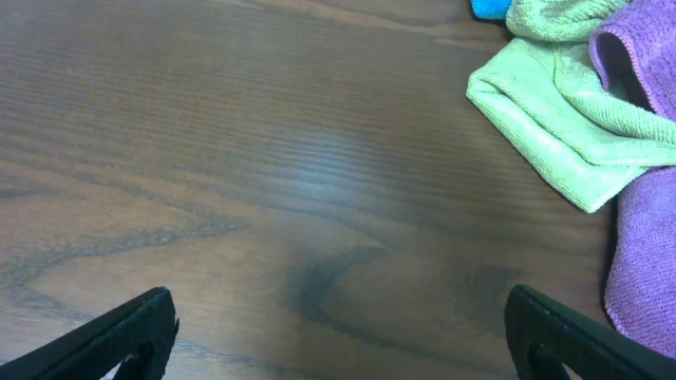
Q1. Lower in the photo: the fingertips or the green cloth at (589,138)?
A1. the fingertips

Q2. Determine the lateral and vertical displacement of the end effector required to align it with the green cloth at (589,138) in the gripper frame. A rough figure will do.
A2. 0.15 meters to the right, 0.01 meters up

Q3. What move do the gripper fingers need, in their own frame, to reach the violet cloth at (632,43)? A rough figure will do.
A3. 0.18 meters to the right, 0.07 meters up, 0.15 meters forward

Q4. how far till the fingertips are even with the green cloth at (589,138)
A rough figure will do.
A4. 0.13 meters

